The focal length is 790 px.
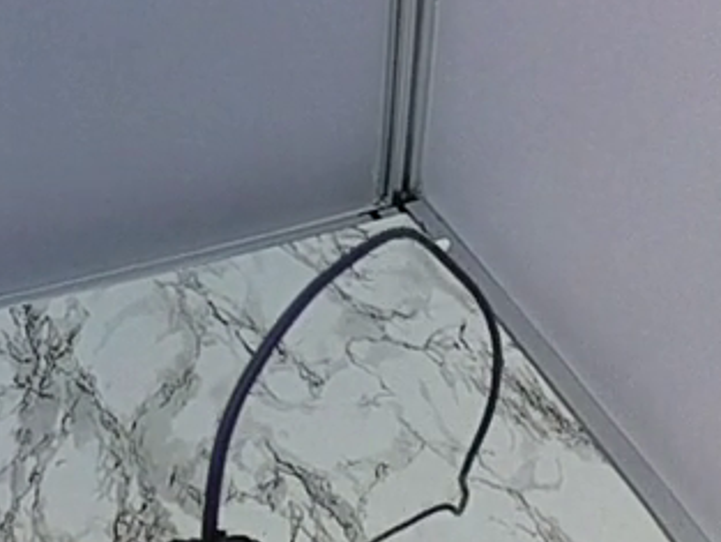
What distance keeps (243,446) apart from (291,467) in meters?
0.04

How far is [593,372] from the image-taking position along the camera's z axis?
1.953ft

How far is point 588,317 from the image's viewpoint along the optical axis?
1.928ft

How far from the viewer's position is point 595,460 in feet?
1.77

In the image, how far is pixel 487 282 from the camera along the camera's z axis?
685 mm

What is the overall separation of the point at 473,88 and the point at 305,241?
0.651ft

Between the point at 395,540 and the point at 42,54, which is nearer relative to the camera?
the point at 395,540

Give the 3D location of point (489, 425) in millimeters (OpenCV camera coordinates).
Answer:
(94, 110, 562)

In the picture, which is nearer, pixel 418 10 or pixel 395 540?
pixel 395 540

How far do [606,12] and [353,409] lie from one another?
0.32 m

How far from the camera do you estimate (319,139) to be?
73.9 centimetres

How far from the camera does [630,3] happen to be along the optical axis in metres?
0.47

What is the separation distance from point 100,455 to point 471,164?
39.1 centimetres

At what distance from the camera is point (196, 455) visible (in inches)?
20.66

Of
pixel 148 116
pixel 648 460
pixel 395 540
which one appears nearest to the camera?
pixel 395 540

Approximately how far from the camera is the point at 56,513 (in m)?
0.47

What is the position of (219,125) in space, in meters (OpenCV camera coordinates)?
(-0.123, -0.127, 0.681)

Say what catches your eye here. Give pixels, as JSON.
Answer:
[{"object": "cable", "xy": [247, 384]}]
